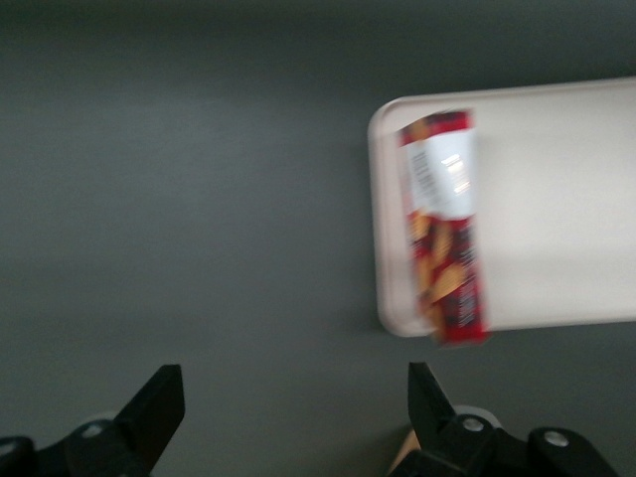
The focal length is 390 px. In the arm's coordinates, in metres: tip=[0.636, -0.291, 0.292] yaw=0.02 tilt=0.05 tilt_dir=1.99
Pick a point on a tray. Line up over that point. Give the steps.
Tray: pixel (556, 199)
Where the gripper would land: (314, 258)
Error right in the picture ≈ 0.275 m
Error up in the picture ≈ 0.067 m
Picture right, in the arm's axes = (cos(yaw), sin(yaw)) = (cos(0.02), sin(0.02)) = (1.000, 0.020)
Picture up, in the arm's axes = (-sin(yaw), cos(yaw)) = (-0.020, 1.000)
Move = error right · picture right + error up · picture up = 0.275 · (1.000, 0.020) + 0.067 · (-0.020, 1.000) = (0.274, 0.073) m
Goal = tip + move = (0.636, -0.291) + (0.274, 0.073) = (0.910, -0.218) m
Distance to move = √(0.274² + 0.073²) = 0.284 m
Already lined up (within 0.02 m)? 0.284 ≥ 0.02, so no
